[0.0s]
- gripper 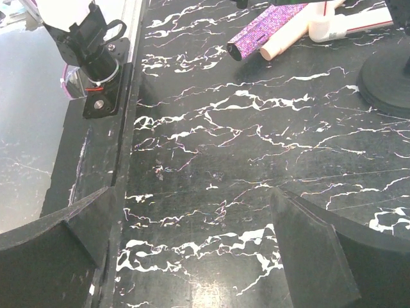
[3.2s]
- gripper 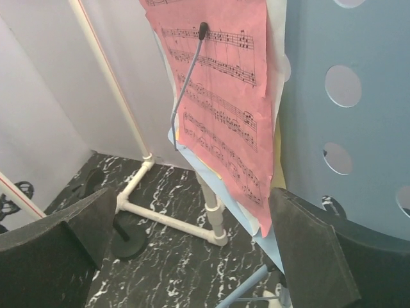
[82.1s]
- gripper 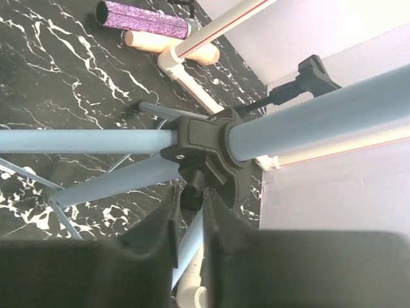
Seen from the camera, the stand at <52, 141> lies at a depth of 14.6 centimetres.
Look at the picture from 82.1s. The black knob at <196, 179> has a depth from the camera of 14.3 centimetres.
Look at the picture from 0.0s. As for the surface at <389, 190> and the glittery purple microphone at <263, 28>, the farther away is the glittery purple microphone at <263, 28>.
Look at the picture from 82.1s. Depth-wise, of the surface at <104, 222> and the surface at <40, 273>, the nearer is the surface at <40, 273>.
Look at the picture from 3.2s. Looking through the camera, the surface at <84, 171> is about 106.6 centimetres away.
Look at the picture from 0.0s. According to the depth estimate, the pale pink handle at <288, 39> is 43.8 centimetres from the camera.
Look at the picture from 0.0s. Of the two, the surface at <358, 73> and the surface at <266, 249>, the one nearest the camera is the surface at <266, 249>.
